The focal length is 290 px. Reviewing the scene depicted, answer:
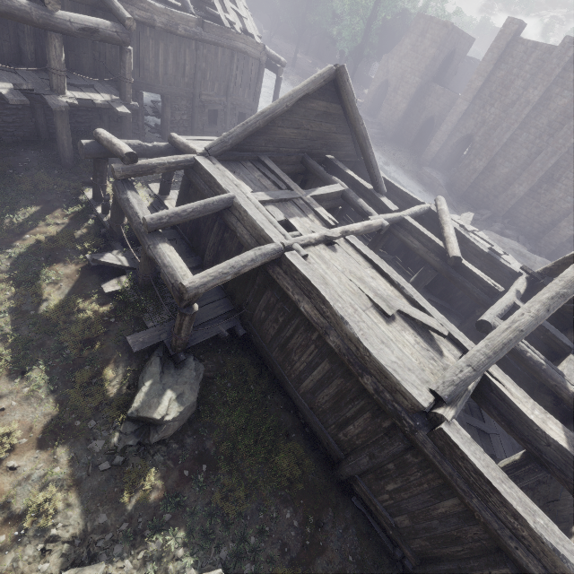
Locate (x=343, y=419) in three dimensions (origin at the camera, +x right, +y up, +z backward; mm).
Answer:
(1331, -3140, -6812)

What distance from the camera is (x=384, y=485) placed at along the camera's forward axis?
634 centimetres

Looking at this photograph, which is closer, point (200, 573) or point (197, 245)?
point (200, 573)

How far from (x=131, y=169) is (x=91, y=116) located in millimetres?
7941

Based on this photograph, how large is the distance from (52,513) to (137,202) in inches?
270

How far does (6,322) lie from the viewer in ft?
23.2

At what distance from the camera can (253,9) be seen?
4428 centimetres

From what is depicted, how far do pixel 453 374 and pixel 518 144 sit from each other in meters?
29.8

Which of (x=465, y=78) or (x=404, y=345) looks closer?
(x=404, y=345)

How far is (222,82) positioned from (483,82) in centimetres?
2461

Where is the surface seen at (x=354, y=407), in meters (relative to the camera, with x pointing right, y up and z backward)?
(1.53, -2.73, -6.48)

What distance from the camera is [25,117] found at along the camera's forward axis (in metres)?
11.2

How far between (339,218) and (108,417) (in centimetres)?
1130

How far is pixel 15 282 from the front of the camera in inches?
307

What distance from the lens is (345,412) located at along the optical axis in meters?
6.69

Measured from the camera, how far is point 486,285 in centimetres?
968

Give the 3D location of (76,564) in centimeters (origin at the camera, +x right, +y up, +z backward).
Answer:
(-366, -483, -500)

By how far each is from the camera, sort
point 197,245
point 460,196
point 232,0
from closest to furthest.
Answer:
point 197,245 < point 232,0 < point 460,196

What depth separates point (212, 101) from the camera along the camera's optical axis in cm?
1673

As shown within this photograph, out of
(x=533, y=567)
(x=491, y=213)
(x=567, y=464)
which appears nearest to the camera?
(x=533, y=567)

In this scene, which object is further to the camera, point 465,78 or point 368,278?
point 465,78

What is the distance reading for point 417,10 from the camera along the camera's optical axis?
33.0 metres

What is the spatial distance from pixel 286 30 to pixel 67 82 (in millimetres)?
63030
